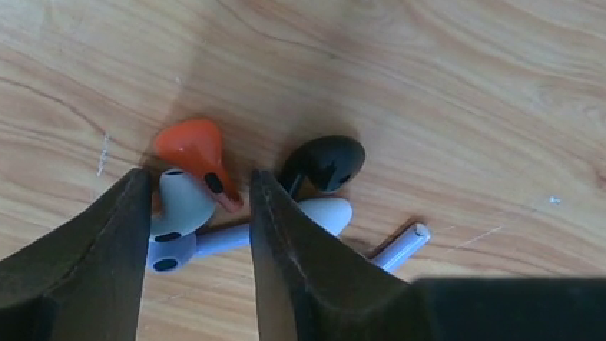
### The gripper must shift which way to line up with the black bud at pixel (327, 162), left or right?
right

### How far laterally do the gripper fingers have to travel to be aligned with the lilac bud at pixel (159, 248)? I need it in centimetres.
1.1 left

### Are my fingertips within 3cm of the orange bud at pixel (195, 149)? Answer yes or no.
Yes

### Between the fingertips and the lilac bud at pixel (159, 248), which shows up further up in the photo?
The fingertips

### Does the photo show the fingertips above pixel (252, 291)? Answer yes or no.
Yes

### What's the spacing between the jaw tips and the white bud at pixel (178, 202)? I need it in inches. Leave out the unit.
0.3

